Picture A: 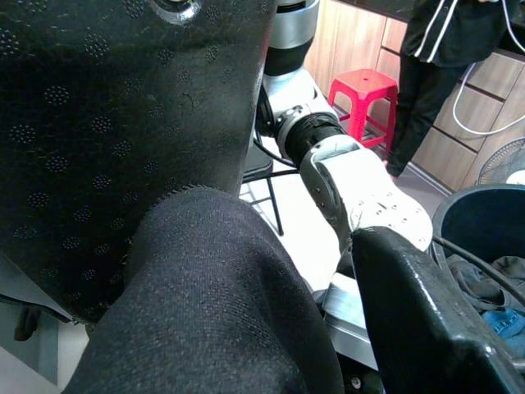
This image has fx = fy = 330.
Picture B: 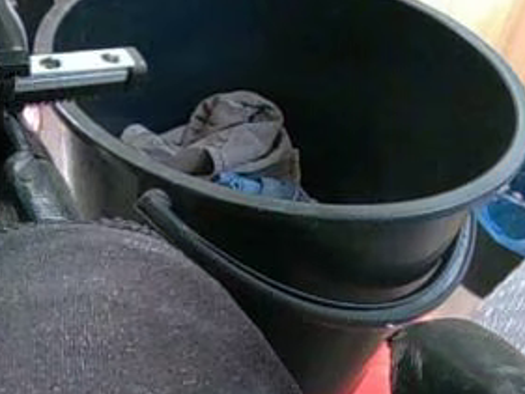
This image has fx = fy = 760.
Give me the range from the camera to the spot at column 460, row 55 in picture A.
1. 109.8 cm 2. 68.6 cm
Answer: 1
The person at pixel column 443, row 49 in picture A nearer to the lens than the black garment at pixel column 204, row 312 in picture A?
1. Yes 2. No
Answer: 2
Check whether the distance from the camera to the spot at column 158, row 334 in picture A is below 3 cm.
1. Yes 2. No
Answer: 2
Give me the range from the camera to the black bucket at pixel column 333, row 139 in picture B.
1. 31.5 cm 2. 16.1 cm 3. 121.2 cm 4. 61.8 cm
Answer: 4
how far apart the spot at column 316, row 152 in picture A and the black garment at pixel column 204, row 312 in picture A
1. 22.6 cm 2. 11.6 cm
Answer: 1
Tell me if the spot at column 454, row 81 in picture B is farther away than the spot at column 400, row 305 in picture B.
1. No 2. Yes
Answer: 2
